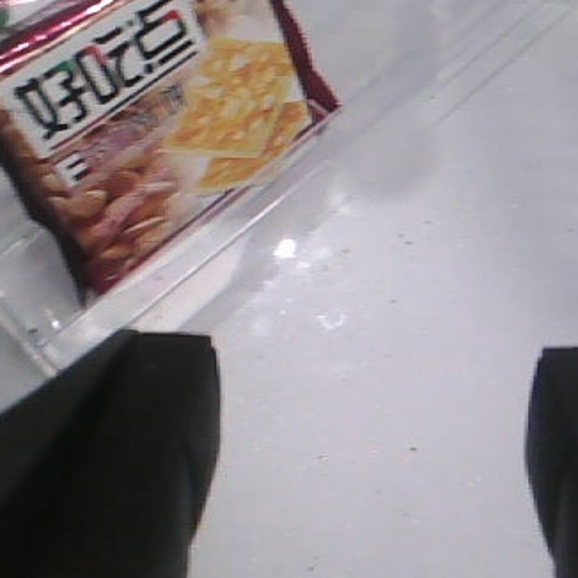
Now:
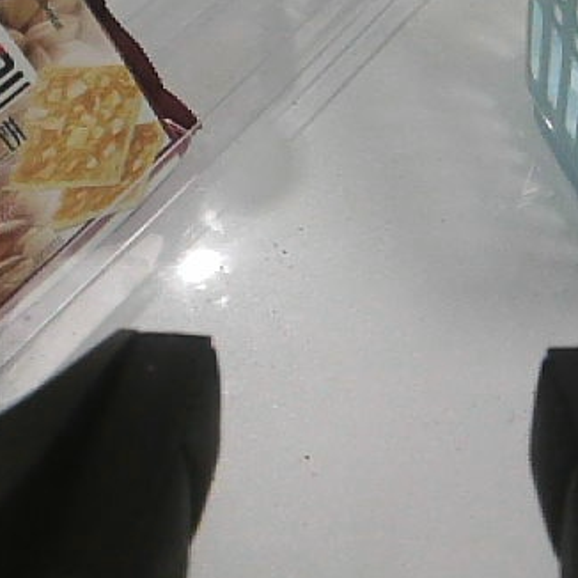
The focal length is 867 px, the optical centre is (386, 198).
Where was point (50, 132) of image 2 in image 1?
[208, 100]
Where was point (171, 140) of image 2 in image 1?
[312, 122]
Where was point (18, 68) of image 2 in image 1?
[190, 36]
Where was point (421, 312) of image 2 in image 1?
[541, 321]
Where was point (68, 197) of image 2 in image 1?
[213, 166]
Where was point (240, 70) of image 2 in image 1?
[383, 59]
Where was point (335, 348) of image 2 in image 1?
[452, 344]
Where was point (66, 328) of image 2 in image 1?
[196, 290]
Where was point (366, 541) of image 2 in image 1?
[465, 540]
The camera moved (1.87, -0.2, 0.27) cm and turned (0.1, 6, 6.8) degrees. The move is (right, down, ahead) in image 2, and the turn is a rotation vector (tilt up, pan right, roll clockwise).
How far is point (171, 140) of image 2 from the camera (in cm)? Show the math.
Same point in image 1: (312, 122)
Lens distortion: small
Corrected for the turn = (312, 122) rotated by (-0.1, -6, -6.8) degrees = (211, 137)
Parallax in x = 211 − 171 = 40 px
Pixels from centre = 211 − 386 = -175 px
Depth = (focal length × move right − pixels from centre × move ahead) / parallax = (867 × 1.87 − (-175) × 0.27) / 40 = (1621.29 − (-47.25)) / 40 = 1668.54 / 40 = 41.7 cm
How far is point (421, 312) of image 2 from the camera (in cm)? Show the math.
Same point in image 1: (541, 321)
Lens distortion: small
Corrected for the turn = (541, 321) rotated by (-0.1, -6, -6.8) degrees = (462, 307)
Parallax in x = 462 − 421 = 41 px
Pixels from centre = 462 − 386 = 76 px
Depth = (focal length × move right − pixels from centre × move ahead) / parallax = (867 × 1.87 − 76 × 0.27) / 41 = (1621.29 − 20.52) / 41 = 1600.77 / 41 = 39.0 cm
